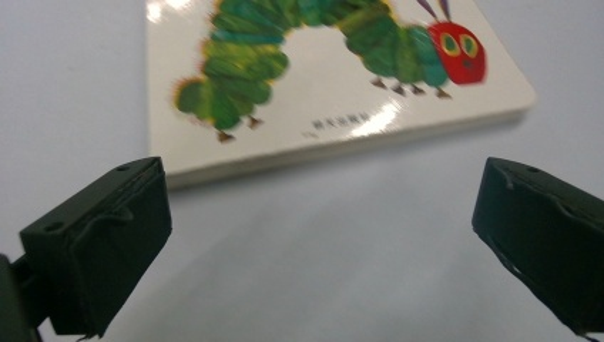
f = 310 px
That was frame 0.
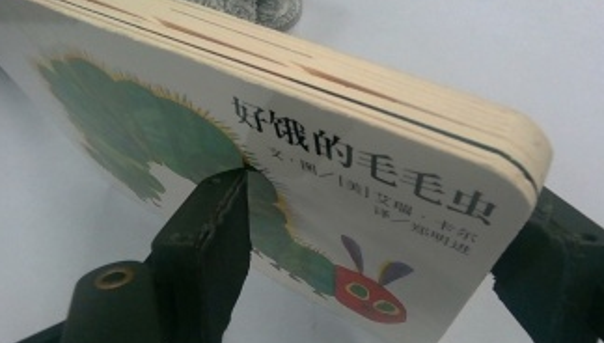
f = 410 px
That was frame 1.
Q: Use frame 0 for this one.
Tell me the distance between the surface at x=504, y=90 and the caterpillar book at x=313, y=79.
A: 9.3 cm
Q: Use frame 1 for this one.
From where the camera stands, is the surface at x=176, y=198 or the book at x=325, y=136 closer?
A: the book at x=325, y=136
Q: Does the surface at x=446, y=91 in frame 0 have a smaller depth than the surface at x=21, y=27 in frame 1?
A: nope
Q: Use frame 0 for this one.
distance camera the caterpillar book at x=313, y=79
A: 14.7 cm
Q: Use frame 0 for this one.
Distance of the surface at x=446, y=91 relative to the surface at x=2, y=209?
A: 20.6 cm
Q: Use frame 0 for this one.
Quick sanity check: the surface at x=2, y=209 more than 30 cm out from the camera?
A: nope
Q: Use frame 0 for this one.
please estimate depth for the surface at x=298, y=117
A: 13.7 cm
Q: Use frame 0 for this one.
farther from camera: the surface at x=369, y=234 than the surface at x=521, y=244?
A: yep
